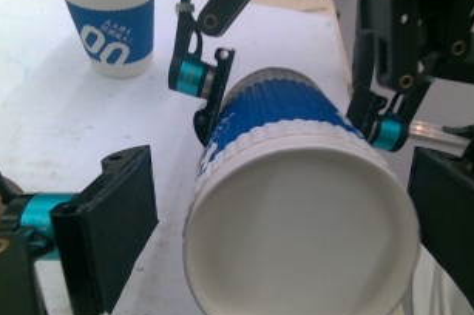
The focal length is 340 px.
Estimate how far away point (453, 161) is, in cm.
9.0
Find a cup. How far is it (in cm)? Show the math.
Position in the image: (110, 2)
Opposite edges: (76, 27), (153, 27)
Apparent span = 153 − 76 = 77 px
Real span ≈ 6.2 cm
Depth = focal length × real span / apparent span = 340 × 6.2 / 77 = 27.4 cm
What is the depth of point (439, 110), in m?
1.315
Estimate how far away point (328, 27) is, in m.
0.435
